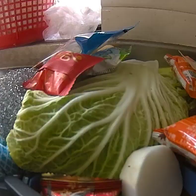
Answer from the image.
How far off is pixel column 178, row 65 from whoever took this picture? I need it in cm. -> Depth: 17.8 centimeters.
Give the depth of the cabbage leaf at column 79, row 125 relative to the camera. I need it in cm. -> That's 11.0 centimeters.
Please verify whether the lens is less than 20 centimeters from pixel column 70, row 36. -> No.
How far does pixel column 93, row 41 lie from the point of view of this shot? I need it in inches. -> Approximately 6.3 inches.
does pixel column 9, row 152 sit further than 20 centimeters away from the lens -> No.
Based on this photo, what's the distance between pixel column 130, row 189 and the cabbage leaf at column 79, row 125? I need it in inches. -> Straight line: 1.9 inches.
